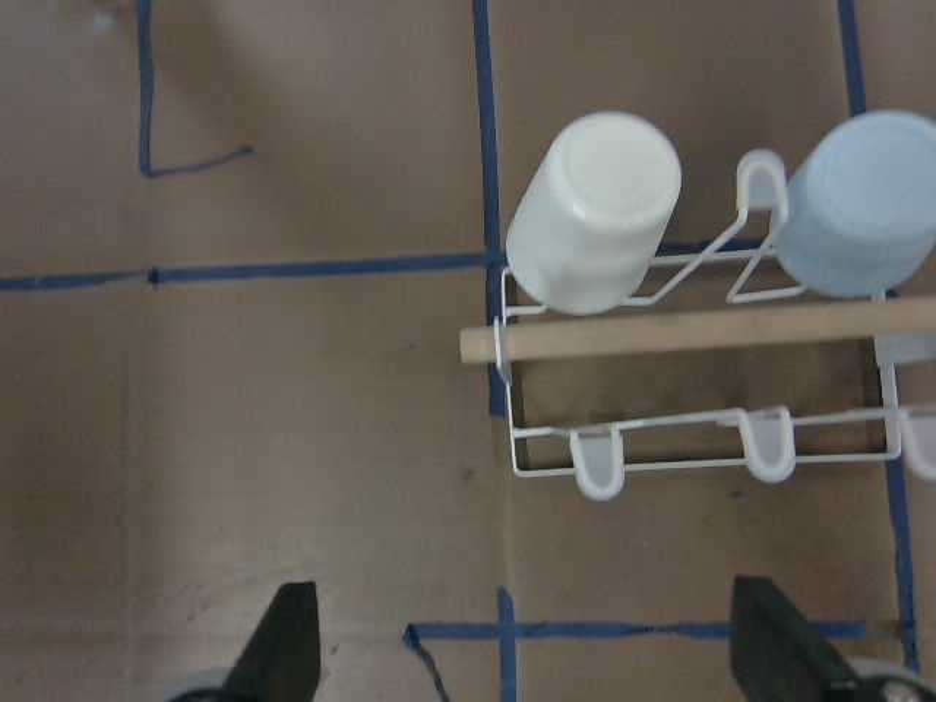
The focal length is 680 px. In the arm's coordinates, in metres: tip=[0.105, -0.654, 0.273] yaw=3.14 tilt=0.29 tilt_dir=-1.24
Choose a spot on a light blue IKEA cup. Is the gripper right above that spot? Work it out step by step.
Light blue IKEA cup: at (859, 233)
Going straight down, the gripper lands at: (535, 512)
Gap right in the image ≈ 0.138 m
Gap up in the image ≈ 0.120 m
Image right, in the arm's axes = (cos(yaw), sin(yaw)) = (cos(3.14), sin(3.14)) = (-1.000, 0.002)
Image up, in the arm's axes = (-sin(yaw), cos(yaw)) = (-0.002, -1.000)
Move = gap right * image right + gap up * image up = 0.138 * (-1.000, 0.002) + 0.120 * (-0.002, -1.000) = (-0.138, -0.120) m
New position = tip + move = (0.105, -0.654) + (-0.138, -0.120) = (-0.033, -0.774) m
Distance to move = sqrt((-0.138)^2 + (-0.120)^2) = 0.183 m
Lined up (within 0.02 m)? 0.183 >= 0.02, so no
